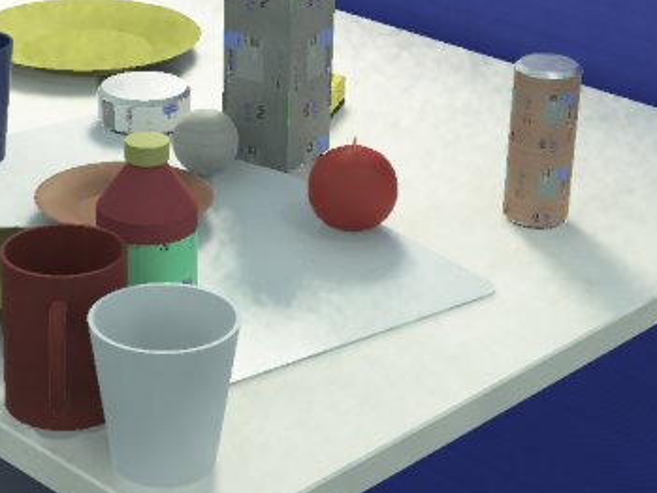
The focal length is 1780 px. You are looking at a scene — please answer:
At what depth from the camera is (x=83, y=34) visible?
6.009 ft

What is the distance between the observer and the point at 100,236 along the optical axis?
3.754 ft

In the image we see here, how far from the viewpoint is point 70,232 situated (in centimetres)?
114.9

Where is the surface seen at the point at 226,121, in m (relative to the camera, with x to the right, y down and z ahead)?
(-0.085, -0.105, 1.488)

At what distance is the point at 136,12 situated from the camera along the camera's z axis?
6.123 ft

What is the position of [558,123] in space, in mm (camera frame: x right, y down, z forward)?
(180, -97, 1398)

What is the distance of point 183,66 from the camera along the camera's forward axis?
1.764 meters

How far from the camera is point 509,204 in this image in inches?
56.71

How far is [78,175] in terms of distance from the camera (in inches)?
57.38

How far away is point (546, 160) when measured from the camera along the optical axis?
1410 millimetres

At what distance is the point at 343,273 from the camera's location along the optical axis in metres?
1.345
